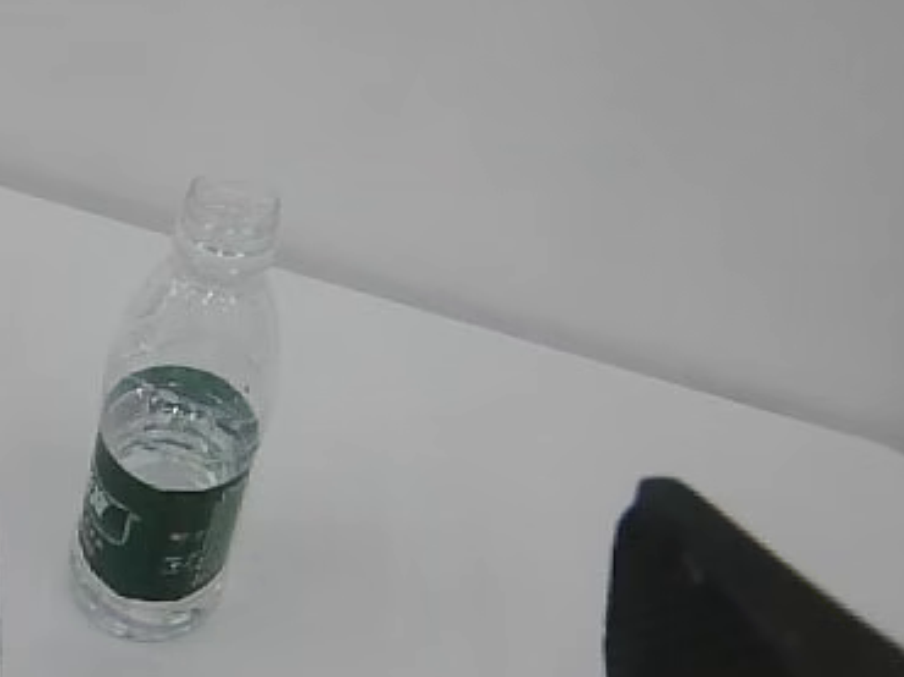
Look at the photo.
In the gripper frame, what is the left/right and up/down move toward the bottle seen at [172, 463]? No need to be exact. Left 4 centimeters; down 14 centimeters
